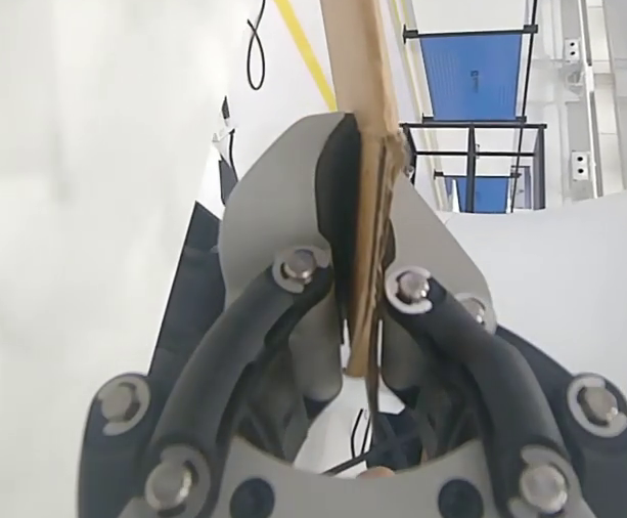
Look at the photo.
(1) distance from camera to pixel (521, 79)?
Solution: Approximately 391.3 cm
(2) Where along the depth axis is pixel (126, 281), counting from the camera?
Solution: Approximately 37.3 cm
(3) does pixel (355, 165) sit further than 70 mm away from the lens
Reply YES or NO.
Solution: YES
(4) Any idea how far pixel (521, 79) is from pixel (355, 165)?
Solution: Approximately 445.8 cm
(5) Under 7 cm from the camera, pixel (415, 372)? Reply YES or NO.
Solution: NO
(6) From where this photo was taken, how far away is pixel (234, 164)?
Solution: Approximately 170.7 cm
